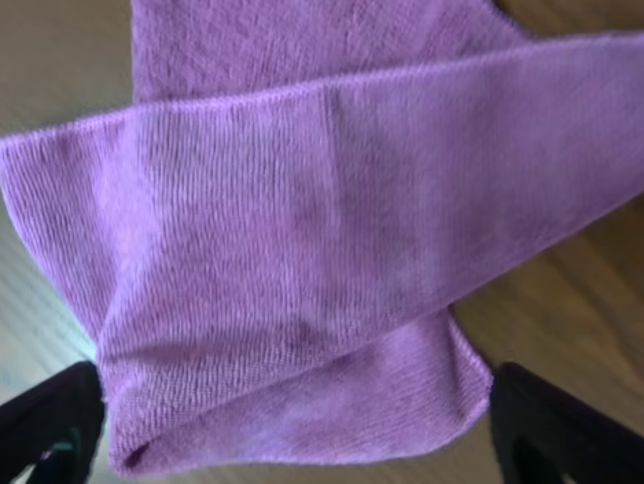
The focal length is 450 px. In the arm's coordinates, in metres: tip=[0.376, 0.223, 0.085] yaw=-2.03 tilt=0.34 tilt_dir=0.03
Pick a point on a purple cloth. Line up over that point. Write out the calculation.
Purple cloth: at (261, 228)
Where the gripper would land: (327, 292)
Offset right in the image ≈ -0.026 m
Offset up in the image ≈ 0.025 m
Image right, in the arm's axes = (cos(yaw), sin(yaw)) = (cos(-2.03), sin(-2.03)) = (-0.443, -0.896)
Image up, in the arm's axes = (-sin(yaw), cos(yaw)) = (0.896, -0.443)
Move = offset right · image right + offset up · image up = -0.026 · (-0.443, -0.896) + 0.025 · (0.896, -0.443) = (0.034, 0.012) m
Goal = tip + move = (0.376, 0.223) + (0.034, 0.012) = (0.410, 0.235) m
Distance to move = √(0.034² + 0.012²) = 0.036 m
Lined up to begin with (within 0.02 m)? 0.036 ≥ 0.02, so no
